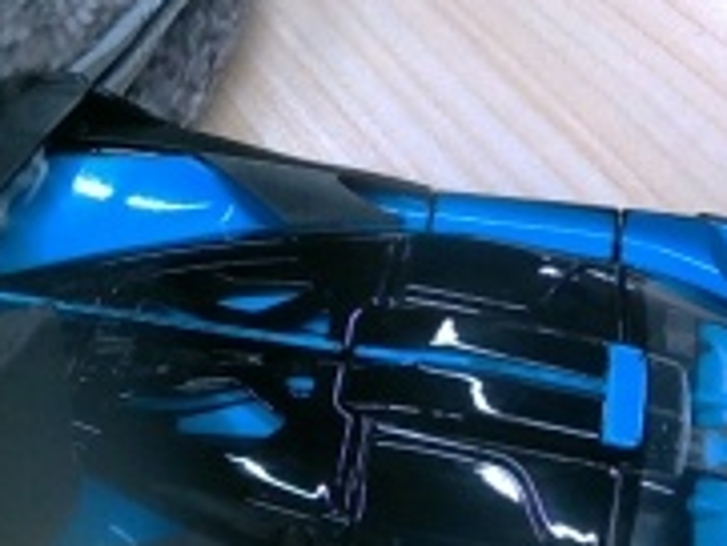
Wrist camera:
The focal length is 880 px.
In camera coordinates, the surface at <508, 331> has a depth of 93 mm.
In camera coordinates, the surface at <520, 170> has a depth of 148 mm.
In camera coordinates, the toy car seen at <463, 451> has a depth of 88 mm.
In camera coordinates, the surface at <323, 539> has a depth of 89 mm.
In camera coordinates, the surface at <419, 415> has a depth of 90 mm.
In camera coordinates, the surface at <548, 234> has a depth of 112 mm.
